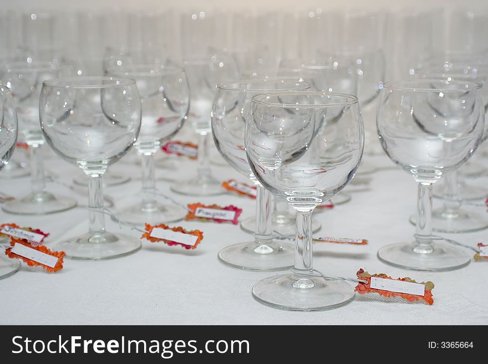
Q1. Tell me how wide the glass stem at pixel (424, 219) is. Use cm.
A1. roughly 1.0 cm

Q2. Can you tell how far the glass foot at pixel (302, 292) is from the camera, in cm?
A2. roughly 68.0 cm

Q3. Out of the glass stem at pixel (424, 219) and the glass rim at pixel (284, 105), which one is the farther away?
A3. the glass stem

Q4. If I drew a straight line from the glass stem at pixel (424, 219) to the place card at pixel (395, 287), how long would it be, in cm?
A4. roughly 10.3 cm

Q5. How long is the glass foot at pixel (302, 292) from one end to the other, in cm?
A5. roughly 6.3 cm

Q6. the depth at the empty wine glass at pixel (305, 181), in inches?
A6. roughly 24.9 in

